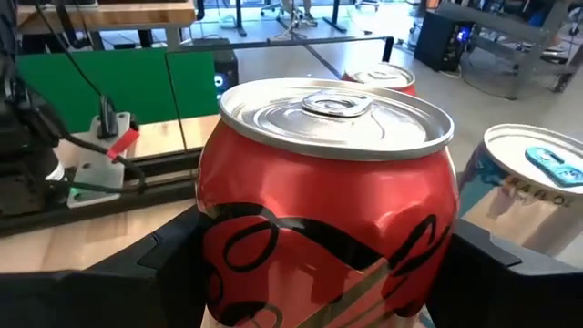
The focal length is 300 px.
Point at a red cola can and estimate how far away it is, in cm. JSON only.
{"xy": [326, 190], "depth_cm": 6.2}
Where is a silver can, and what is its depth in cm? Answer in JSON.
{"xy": [521, 181], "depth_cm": 12.1}
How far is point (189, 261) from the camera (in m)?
0.074
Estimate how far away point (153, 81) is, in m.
1.166
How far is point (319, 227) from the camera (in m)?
0.062
